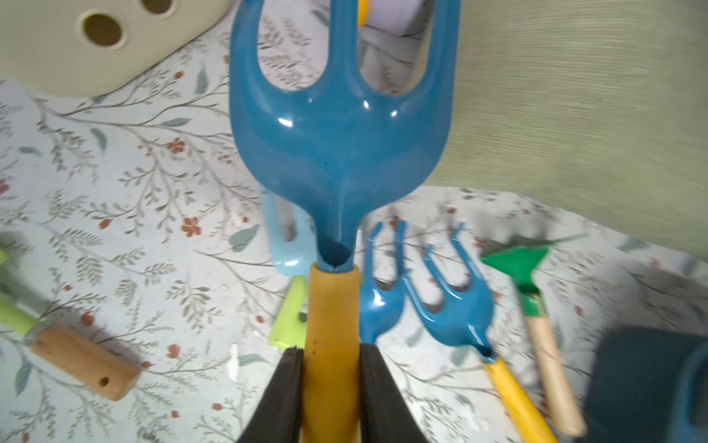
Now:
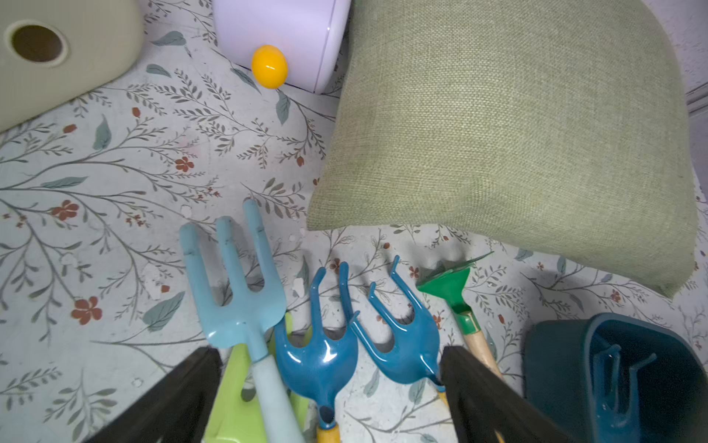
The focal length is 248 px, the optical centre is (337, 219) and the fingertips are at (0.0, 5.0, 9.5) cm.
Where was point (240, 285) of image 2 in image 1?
[305, 226]
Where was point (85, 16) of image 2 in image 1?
out of view
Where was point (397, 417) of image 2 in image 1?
[434, 372]
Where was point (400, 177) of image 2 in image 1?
[479, 135]
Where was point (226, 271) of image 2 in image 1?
[294, 213]
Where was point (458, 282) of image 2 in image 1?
[529, 261]
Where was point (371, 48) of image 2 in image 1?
out of view
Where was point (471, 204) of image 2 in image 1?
[566, 174]
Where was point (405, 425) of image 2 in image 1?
[441, 381]
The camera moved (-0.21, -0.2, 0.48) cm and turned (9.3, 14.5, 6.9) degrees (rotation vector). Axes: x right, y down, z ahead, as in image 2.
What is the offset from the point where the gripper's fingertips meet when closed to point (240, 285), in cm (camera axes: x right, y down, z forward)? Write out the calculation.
In image 1: (305, 226)
Lens distortion: small
Without the rotation = (305, 226) rotated by (-9.3, -14.5, -6.9) degrees = (240, 277)
Parallax in y = 277 - 285 = -8 px, too small to triangulate
Depth ≈ 19.1 cm
Right of the camera ≈ -7.4 cm
Down from the camera ≈ 4.7 cm
Offset = (right, down, depth) - fingertips = (-7.4, 4.7, 19.1) - (0.0, 5.0, 9.5) = (-7.4, -0.3, 9.6) cm
Would closing now pinch that exact spot? no
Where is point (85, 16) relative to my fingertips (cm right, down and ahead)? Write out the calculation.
In image 1: out of view, so can't triangulate
Depth ≈ 17.3 cm
Right of the camera ≈ -17.6 cm
Down from the camera ≈ -13.4 cm
Offset = (right, down, depth) - fingertips = (-17.6, -13.4, 17.3) - (0.0, 5.0, 9.5) = (-17.6, -18.4, 7.8) cm
Would closing now pinch that exact spot? no
